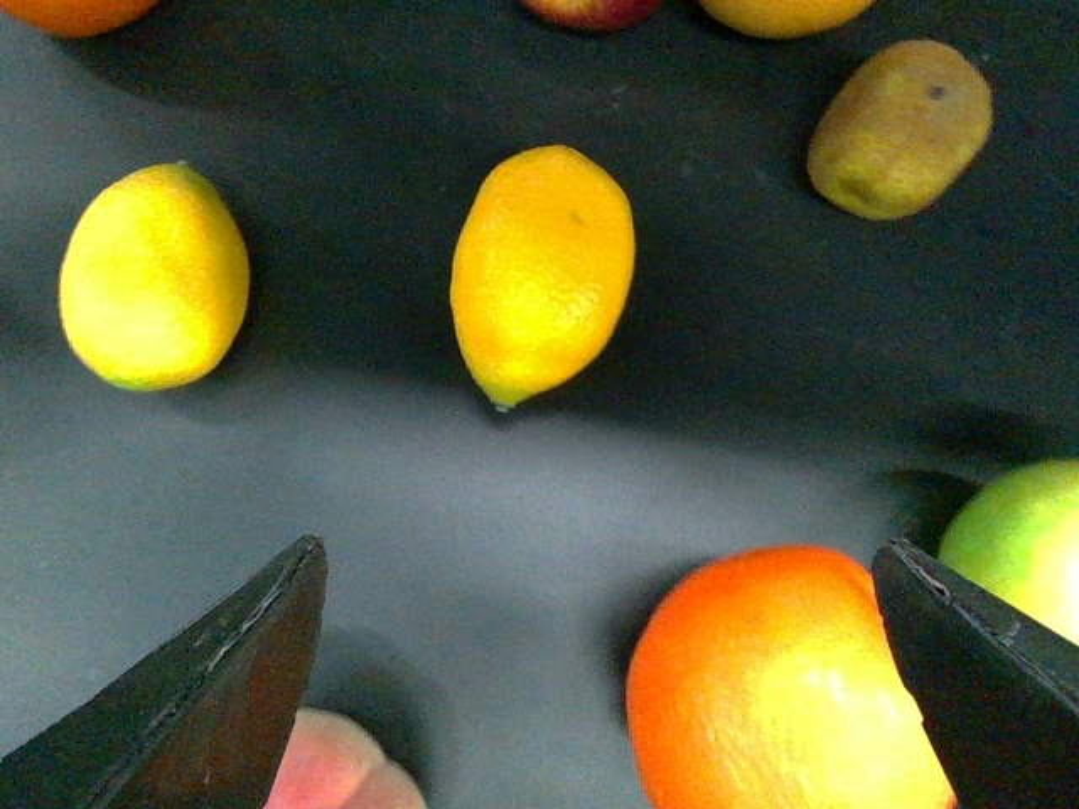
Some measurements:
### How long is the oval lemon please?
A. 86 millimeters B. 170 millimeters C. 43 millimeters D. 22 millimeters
A.

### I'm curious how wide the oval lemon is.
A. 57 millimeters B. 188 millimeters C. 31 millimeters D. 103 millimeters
A.

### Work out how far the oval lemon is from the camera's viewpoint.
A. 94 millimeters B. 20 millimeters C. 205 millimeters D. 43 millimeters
C.

